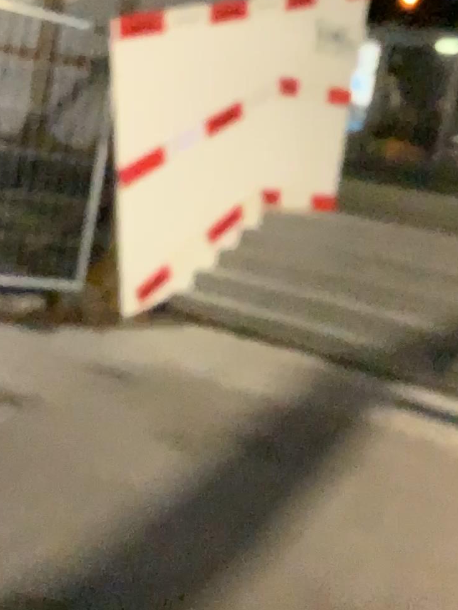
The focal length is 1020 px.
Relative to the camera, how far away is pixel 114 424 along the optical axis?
4.65 meters

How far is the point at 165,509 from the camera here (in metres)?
3.71

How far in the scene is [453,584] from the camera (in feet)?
11.6

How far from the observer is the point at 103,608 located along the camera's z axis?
295 cm

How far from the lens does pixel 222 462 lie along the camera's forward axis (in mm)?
4409

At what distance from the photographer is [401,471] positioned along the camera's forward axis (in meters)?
4.79

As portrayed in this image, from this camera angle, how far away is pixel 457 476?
483 cm

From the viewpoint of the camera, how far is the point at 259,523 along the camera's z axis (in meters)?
3.78
